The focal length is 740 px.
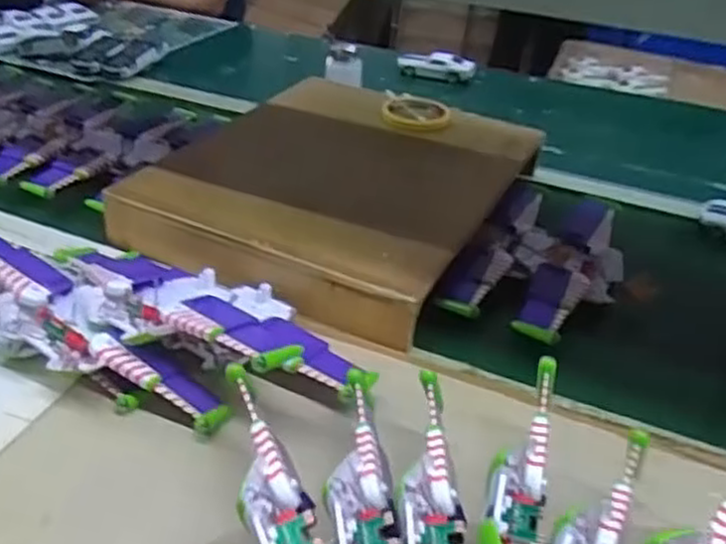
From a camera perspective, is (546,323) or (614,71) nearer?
(546,323)

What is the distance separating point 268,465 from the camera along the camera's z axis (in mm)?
440

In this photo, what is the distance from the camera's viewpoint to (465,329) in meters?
0.714

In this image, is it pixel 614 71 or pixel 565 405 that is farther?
pixel 614 71

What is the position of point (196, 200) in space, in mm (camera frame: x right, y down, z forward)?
(-173, -75, 758)

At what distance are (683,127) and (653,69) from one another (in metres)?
0.829

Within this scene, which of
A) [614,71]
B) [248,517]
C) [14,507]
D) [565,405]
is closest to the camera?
[248,517]

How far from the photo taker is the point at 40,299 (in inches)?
23.40

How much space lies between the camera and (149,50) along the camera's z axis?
123.9 cm

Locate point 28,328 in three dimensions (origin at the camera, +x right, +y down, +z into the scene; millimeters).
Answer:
(-269, 45, 579)

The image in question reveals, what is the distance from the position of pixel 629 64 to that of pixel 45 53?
1379mm

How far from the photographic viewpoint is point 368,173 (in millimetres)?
878

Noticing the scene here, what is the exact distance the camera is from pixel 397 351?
659mm

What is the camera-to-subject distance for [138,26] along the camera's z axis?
1.487m

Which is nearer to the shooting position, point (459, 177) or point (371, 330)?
point (371, 330)

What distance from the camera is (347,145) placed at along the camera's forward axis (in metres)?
0.894

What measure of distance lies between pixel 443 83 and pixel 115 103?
572 millimetres

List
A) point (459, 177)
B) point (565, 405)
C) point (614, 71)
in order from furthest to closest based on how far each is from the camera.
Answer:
1. point (614, 71)
2. point (459, 177)
3. point (565, 405)

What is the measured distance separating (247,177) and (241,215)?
15.5 centimetres

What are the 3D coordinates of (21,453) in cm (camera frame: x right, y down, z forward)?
(-25.3, 13.4, 53.4)

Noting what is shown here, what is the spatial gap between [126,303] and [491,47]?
244.1 cm

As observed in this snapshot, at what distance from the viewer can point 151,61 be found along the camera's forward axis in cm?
123.5

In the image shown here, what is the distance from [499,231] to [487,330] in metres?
0.152
